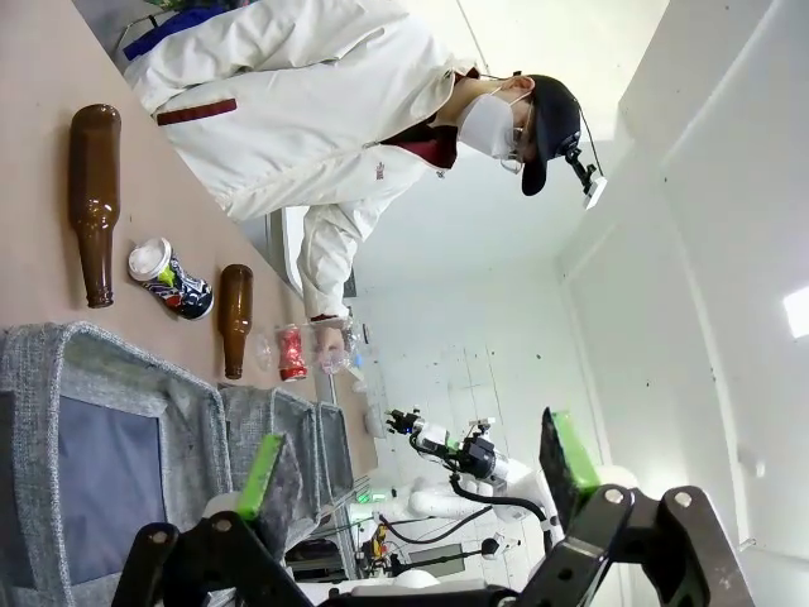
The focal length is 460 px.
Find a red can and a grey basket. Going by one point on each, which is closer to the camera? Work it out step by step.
Red can: pixel (291, 344), depth ≈ 100.5 cm
Grey basket: pixel (52, 363), depth ≈ 21.7 cm
Compare the depths: 21.7 < 100.5
Answer: grey basket
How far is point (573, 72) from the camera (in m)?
2.16
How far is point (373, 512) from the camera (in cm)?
207.9
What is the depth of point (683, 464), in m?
2.35
